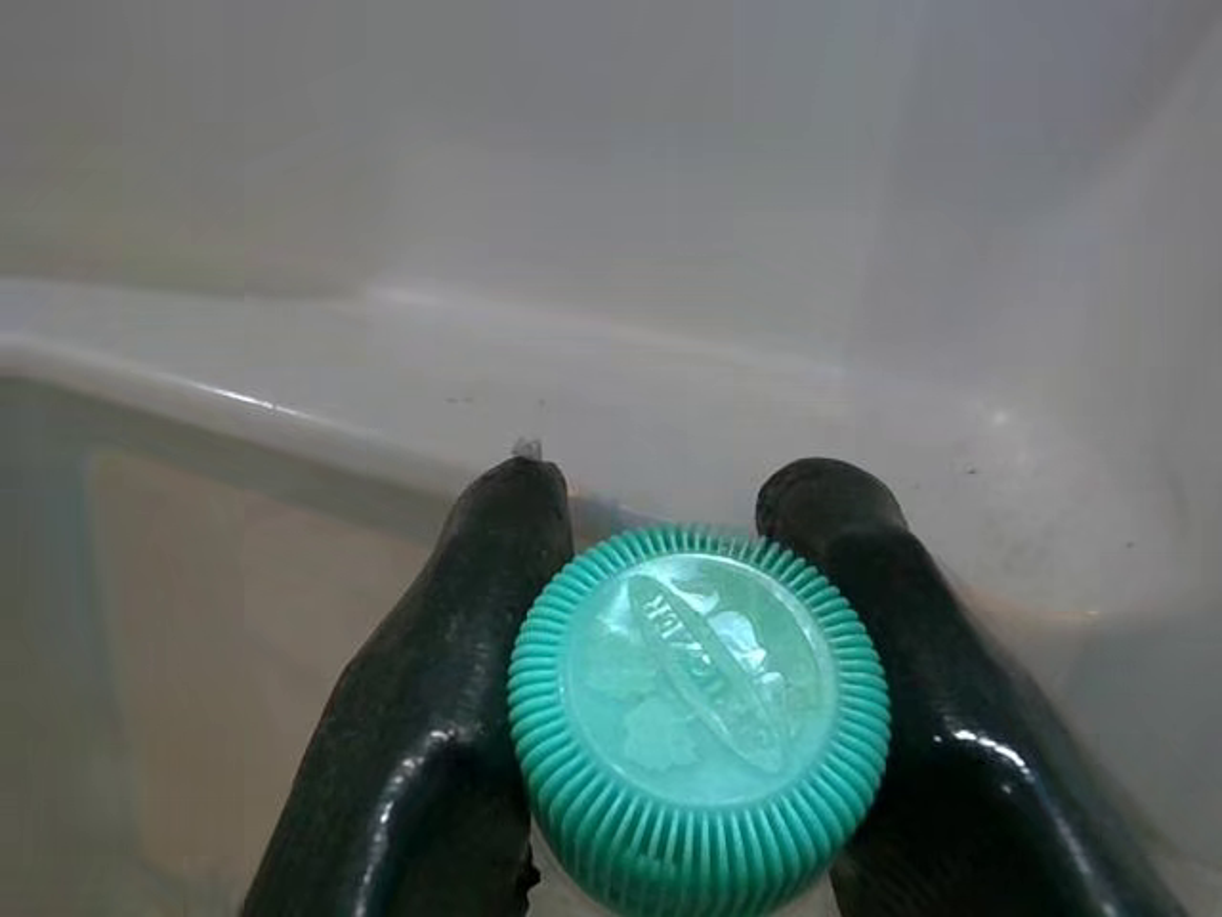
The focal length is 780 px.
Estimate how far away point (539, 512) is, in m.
0.080
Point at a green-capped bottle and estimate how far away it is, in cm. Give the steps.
Location: (699, 717)
Endpoints: (512, 722), (888, 722)
Apparent size = 888 - 512 = 376 px
Actual size ~ 3.0 cm
Depth = focal length * actual size / apparent size = 780 * 3.0 / 376 = 6.2 cm
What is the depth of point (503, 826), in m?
0.064
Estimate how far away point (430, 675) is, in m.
0.061
